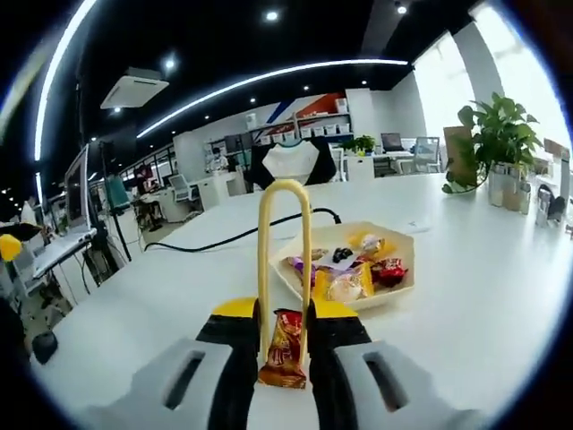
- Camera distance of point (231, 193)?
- 11.9 ft.
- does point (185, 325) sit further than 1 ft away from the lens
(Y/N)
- N.
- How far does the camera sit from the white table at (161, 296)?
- 0.8 ft.
